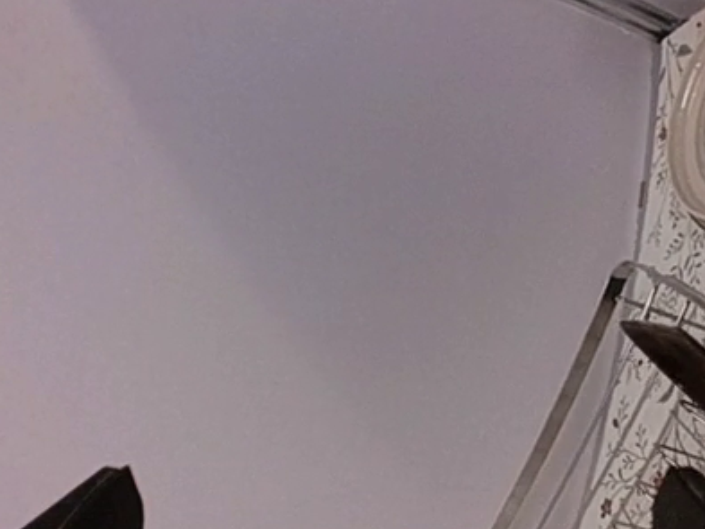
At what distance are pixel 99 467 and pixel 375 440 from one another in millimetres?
250

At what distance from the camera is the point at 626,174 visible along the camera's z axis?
0.61 meters

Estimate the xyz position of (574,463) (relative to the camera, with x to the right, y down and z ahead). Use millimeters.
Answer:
(215, 200, 556)

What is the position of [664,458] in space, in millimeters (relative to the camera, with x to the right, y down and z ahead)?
(245, 161, 431)

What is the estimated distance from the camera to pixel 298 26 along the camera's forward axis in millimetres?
580

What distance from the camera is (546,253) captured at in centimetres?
58.4

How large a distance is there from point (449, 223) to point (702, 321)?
250 millimetres

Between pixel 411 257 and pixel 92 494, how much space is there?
48.8 cm

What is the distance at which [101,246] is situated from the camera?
0.53m

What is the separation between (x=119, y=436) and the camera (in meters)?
0.51

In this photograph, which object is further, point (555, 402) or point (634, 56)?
point (634, 56)

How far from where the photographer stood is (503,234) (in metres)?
0.58

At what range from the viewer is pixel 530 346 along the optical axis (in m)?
0.57

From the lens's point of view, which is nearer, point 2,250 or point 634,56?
point 2,250

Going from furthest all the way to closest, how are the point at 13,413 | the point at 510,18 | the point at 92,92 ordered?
the point at 510,18 > the point at 92,92 > the point at 13,413

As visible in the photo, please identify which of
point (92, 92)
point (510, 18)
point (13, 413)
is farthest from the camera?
point (510, 18)

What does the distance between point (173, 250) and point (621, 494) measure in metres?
0.45

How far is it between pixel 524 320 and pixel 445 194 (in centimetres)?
14.3

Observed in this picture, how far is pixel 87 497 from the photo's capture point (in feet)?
0.28

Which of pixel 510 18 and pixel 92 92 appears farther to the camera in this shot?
pixel 510 18

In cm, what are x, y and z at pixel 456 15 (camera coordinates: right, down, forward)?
(11.0, -26.5, 60.7)

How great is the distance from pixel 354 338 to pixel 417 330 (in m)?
0.06

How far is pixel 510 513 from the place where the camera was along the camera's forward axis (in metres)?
0.46
